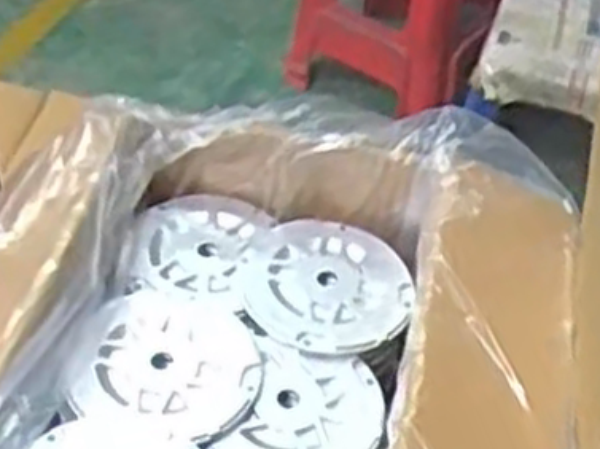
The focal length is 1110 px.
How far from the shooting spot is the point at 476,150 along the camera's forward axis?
861 mm

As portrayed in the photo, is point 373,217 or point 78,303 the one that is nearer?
point 78,303

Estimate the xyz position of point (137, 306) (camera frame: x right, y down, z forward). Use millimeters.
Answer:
(-120, 61, 819)

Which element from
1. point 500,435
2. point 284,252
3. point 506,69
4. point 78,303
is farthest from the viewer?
point 506,69

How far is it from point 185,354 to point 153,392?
0.129 feet

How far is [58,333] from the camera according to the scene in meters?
0.74

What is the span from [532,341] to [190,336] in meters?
0.24

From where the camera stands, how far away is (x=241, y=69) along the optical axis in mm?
2141

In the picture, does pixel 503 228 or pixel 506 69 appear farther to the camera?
pixel 506 69

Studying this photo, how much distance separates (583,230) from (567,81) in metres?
0.92

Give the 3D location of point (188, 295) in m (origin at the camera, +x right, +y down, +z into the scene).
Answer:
(-0.085, 0.054, 0.848)

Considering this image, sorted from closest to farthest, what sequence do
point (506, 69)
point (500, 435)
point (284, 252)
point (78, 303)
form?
1. point (500, 435)
2. point (78, 303)
3. point (284, 252)
4. point (506, 69)

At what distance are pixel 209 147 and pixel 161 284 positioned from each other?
4.52 inches

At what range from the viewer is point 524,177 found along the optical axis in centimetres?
85.7

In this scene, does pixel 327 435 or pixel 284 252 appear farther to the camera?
pixel 284 252

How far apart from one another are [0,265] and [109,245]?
0.08 metres

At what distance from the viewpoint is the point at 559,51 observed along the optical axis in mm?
1689

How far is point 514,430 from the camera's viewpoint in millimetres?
686

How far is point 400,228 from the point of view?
870 mm

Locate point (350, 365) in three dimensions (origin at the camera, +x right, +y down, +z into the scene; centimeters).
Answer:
(3.7, 10.4, 81.3)

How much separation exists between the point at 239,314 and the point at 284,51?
1.29 metres

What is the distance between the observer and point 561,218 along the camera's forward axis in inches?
32.79

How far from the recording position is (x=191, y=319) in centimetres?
82.2
